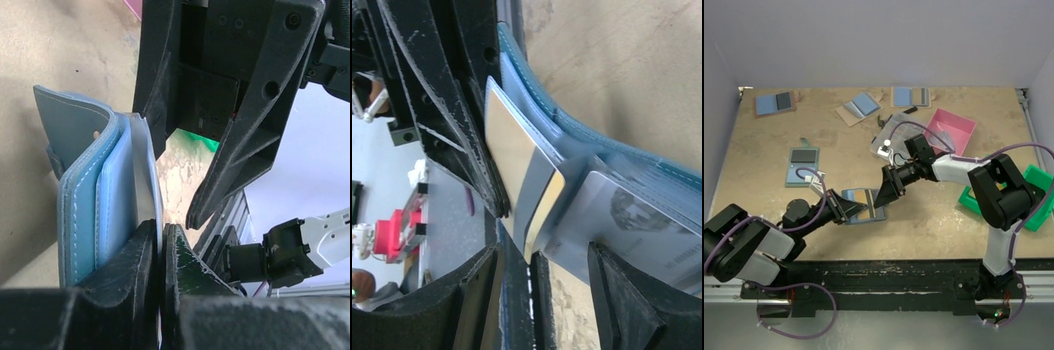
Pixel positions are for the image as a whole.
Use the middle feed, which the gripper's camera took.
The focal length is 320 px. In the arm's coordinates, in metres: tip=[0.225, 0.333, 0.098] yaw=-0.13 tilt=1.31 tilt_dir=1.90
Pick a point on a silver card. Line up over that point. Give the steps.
Silver card: at (651, 230)
Going straight down, the gripper lands at: (566, 257)
Gap right in the picture ≈ 0.046 m
Gap up in the picture ≈ 0.008 m
Picture right, in the arm's axes = (cos(yaw), sin(yaw)) = (cos(-0.13), sin(-0.13)) = (0.992, -0.130)
Picture up, in the arm's axes = (-sin(yaw), cos(yaw)) = (0.130, 0.992)
Move = gap right × picture right + gap up × picture up = 0.046 × (0.992, -0.130) + 0.008 × (0.130, 0.992) = (0.047, 0.002) m
Target = tip + move = (0.225, 0.333) + (0.047, 0.002) = (0.272, 0.335) m
Distance to move = √(0.047² + 0.002²) = 0.047 m
Lined up already (within 0.02 m)? 0.047 ≥ 0.02, so no
